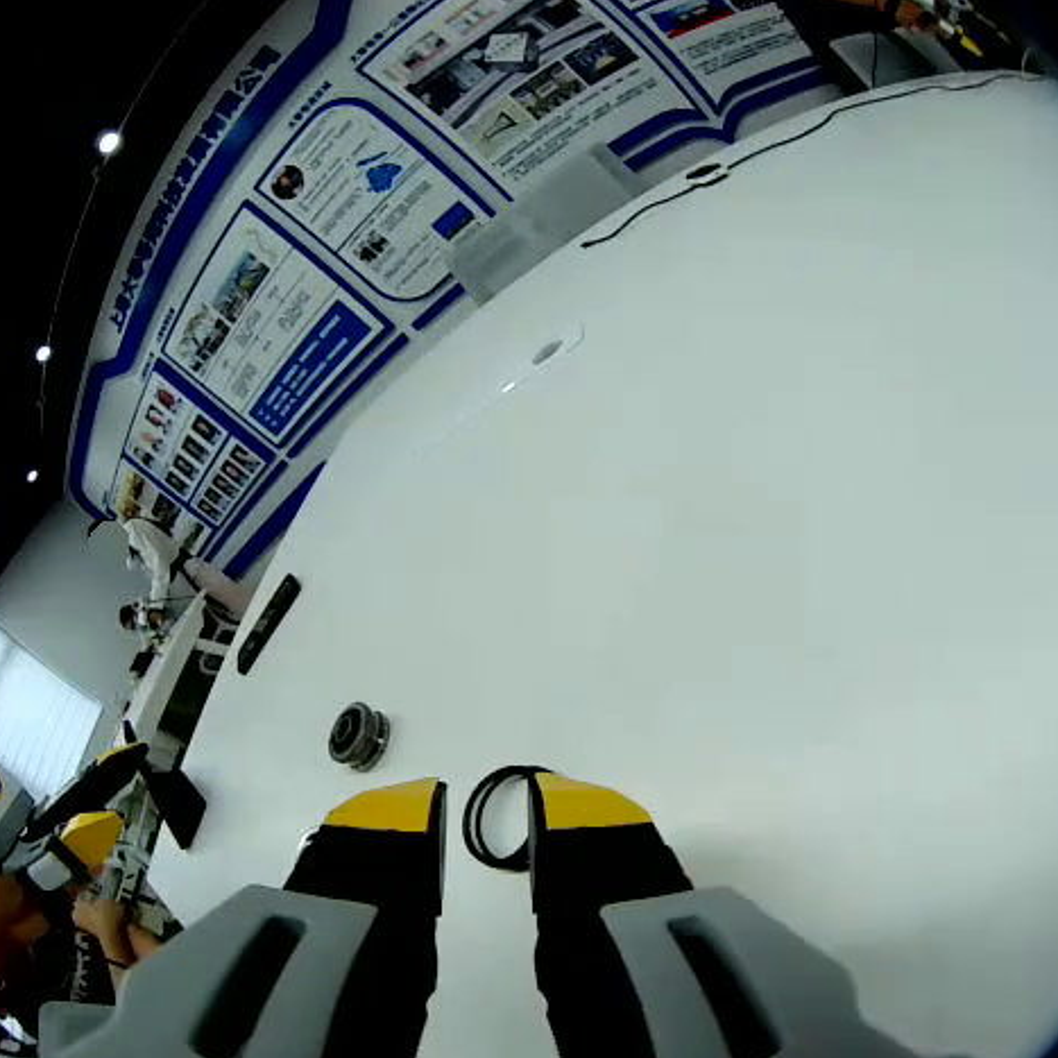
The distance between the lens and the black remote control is 24.4 inches.
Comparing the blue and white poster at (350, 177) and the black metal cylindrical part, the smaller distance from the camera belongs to the black metal cylindrical part.
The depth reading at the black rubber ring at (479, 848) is 6.8 inches.
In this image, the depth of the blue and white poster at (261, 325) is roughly 85.2 inches.
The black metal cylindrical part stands 0.8 inches high.
